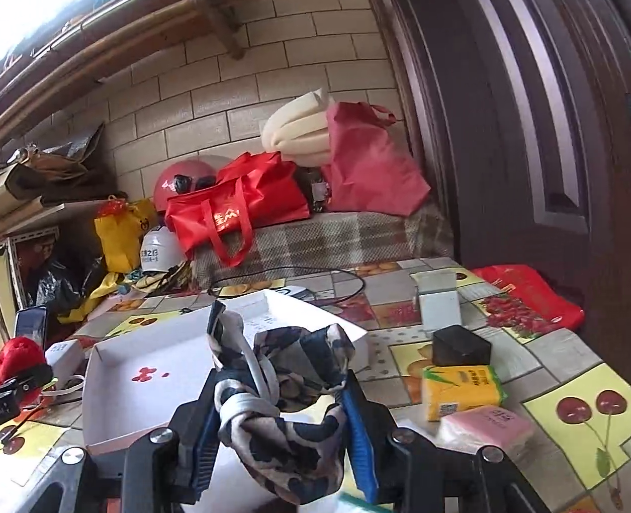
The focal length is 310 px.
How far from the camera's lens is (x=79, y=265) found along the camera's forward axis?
0.96 meters

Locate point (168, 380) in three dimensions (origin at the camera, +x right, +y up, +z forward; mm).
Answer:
(-178, -149, 325)

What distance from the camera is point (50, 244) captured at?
957mm

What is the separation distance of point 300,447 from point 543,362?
315 mm

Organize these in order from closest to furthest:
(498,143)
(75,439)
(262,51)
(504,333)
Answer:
(75,439) < (504,333) < (498,143) < (262,51)

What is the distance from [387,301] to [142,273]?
836 millimetres

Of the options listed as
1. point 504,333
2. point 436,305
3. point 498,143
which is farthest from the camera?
point 498,143

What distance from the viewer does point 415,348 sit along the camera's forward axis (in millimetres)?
356

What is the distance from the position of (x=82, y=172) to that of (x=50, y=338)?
0.68 metres

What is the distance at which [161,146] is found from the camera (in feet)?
3.63

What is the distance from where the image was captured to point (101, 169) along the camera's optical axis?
3.469 ft

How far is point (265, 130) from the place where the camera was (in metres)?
0.88

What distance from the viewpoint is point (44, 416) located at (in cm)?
23.8

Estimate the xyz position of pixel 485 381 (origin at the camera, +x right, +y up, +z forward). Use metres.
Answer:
(0.152, -0.102, 0.225)

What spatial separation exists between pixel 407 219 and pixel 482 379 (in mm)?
577

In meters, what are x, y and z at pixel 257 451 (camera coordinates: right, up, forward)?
(-0.015, -0.053, 0.072)

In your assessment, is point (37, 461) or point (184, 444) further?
point (37, 461)

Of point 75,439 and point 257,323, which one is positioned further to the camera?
point 257,323

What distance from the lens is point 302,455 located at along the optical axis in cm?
7.6

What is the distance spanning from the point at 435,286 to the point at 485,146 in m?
0.59

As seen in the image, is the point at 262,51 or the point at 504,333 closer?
the point at 504,333

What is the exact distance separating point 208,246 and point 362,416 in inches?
32.43

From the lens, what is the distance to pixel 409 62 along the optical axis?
0.81 meters
